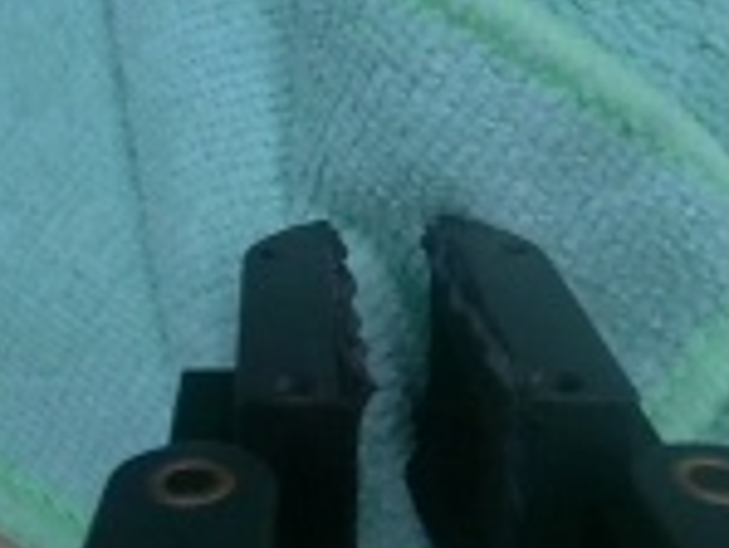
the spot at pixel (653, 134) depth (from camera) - 10 centimetres.
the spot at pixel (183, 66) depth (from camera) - 12 centimetres.
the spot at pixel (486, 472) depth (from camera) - 8 centimetres.
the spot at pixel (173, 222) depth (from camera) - 11 centimetres.
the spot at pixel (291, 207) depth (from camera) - 11 centimetres.
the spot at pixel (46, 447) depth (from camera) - 10 centimetres.
